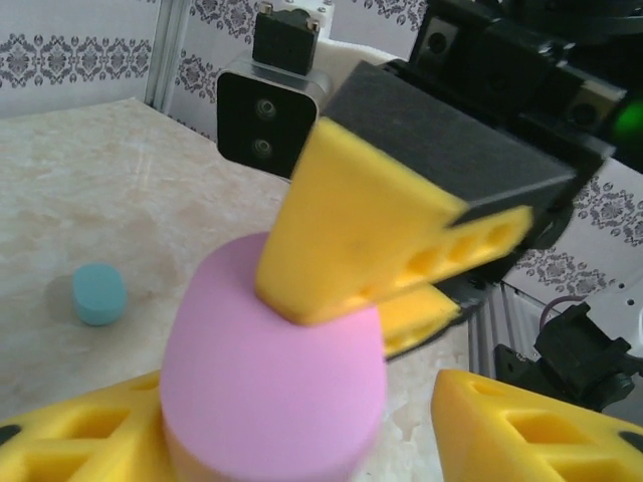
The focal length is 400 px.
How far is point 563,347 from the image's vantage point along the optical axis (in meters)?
0.418

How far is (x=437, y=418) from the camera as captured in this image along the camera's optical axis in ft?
0.298

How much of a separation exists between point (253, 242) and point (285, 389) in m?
0.038

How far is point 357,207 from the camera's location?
72 millimetres

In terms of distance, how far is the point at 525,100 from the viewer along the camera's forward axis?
0.340ft

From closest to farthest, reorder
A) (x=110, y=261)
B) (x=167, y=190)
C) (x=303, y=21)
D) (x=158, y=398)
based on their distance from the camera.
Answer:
1. (x=158, y=398)
2. (x=303, y=21)
3. (x=110, y=261)
4. (x=167, y=190)

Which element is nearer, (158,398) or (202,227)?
(158,398)

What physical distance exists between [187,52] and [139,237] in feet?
1.555

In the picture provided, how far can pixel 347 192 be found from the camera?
0.238 ft

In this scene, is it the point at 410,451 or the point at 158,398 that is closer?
the point at 158,398

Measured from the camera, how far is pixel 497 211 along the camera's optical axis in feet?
0.253

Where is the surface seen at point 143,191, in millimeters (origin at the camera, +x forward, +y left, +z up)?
(527, 230, 71)

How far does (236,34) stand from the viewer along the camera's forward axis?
0.713 m

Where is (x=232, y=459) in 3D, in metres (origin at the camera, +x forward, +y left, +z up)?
(0.062, 0.013, -0.034)

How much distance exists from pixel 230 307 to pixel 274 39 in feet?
0.355

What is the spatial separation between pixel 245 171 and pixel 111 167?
0.220m

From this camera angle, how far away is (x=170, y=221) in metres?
0.500

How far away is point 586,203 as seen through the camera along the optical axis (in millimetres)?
644

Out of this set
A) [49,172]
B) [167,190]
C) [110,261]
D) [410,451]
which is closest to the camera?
[410,451]

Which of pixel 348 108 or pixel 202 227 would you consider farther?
pixel 202 227

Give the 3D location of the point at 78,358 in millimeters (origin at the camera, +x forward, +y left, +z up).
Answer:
(316, 190, -93)

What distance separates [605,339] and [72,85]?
0.793m

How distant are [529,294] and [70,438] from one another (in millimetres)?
805
